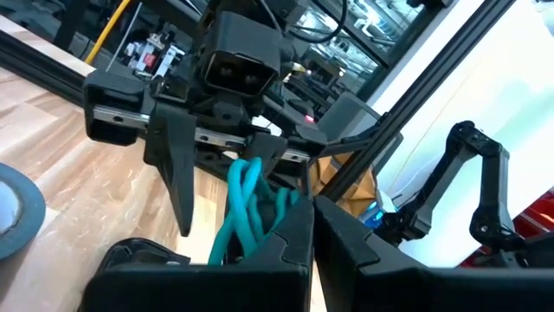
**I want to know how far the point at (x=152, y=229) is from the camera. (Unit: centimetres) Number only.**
35.0

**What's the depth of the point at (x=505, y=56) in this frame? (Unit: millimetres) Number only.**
2594

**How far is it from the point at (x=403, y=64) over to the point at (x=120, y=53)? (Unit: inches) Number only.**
123.4

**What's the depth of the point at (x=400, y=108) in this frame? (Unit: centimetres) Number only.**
56.2

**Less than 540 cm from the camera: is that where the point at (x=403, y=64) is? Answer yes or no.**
yes

